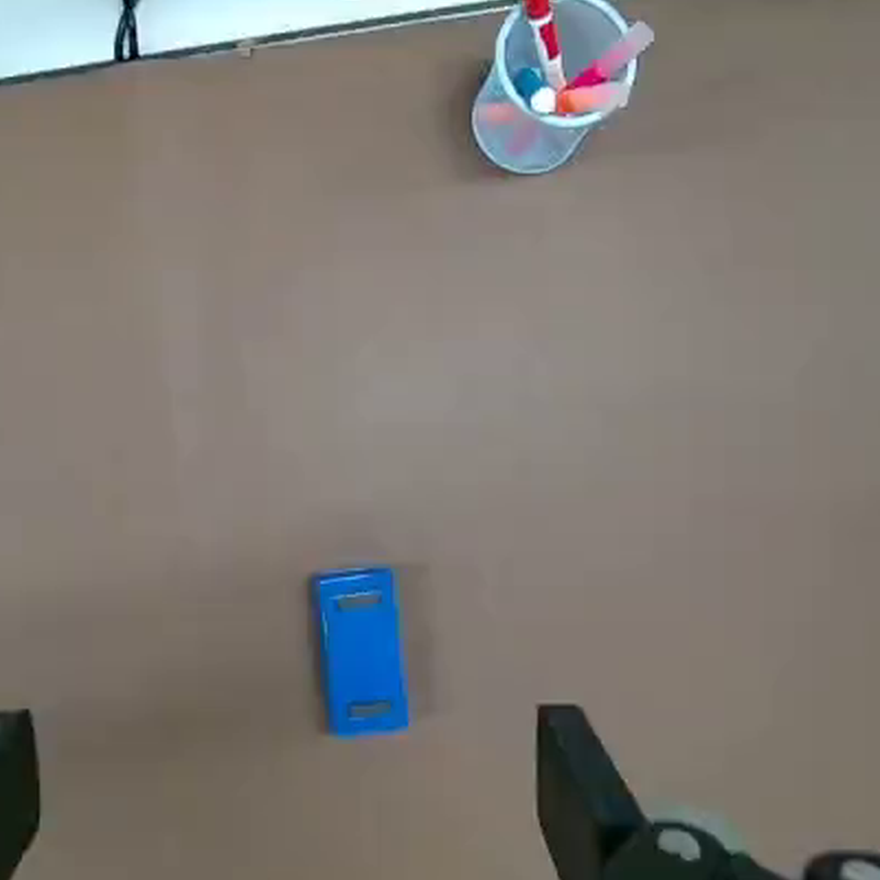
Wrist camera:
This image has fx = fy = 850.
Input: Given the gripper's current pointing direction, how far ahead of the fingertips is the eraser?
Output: 398 mm from the fingertips.
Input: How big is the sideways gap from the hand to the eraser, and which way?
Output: Around 19 mm to the right.
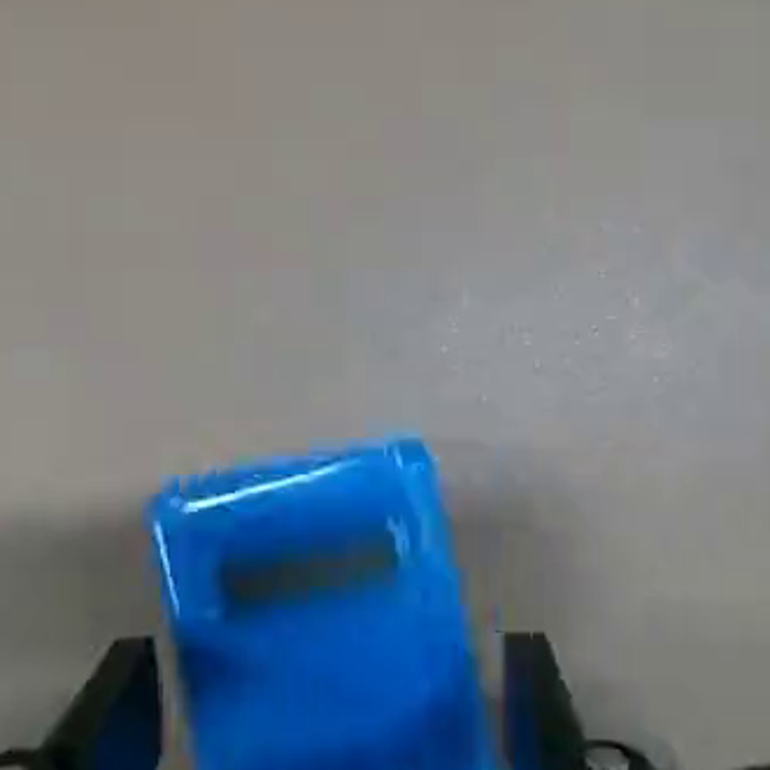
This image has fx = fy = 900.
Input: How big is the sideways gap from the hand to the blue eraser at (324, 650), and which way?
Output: Around 2 mm to the left.
